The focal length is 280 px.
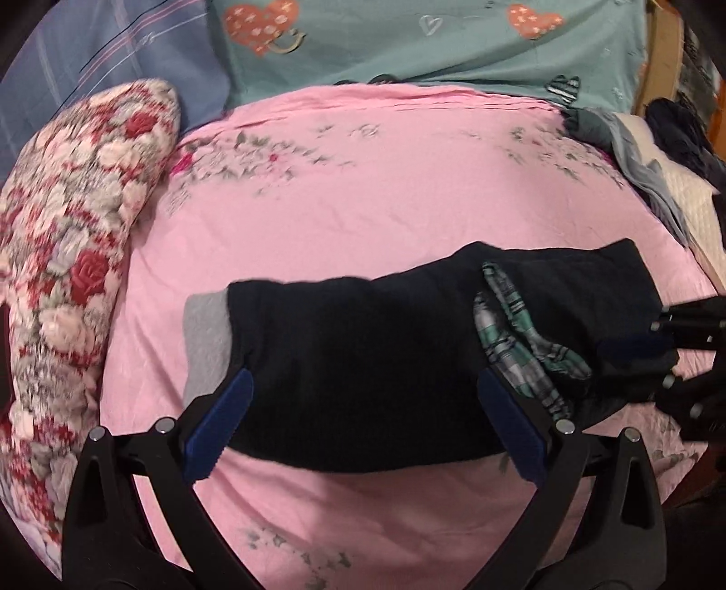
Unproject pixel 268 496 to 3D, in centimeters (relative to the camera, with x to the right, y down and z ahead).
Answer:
(-6.6, 14.6, 14.8)

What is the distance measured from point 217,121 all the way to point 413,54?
1.378ft

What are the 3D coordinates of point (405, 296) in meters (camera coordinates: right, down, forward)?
(0.033, 0.006, 0.214)

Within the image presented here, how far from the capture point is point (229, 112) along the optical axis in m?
0.43

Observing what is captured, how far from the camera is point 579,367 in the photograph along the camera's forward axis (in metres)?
0.13

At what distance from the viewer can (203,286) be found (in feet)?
0.84

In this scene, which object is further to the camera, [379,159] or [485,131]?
[485,131]

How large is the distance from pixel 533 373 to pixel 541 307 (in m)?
0.05

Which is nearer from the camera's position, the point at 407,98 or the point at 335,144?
the point at 335,144

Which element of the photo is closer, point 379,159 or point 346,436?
point 346,436

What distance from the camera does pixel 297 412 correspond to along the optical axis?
0.532ft

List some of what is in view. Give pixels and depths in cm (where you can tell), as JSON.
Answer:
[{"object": "teal heart-print pillowcase", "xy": [409, 40]}, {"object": "dark navy pants", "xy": [377, 354], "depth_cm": 18.6}, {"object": "grey cuff", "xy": [206, 341], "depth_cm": 17.1}, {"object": "floral pillow", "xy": [77, 254]}, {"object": "pink bedsheet", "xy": [385, 190], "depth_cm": 31.7}]

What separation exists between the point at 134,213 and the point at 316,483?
417 millimetres

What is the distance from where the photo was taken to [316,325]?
7.55 inches

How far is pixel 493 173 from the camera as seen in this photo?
0.34m

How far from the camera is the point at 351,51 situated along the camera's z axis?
16.31 inches

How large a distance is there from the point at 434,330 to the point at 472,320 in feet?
0.11

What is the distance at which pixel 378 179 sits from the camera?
0.33 metres
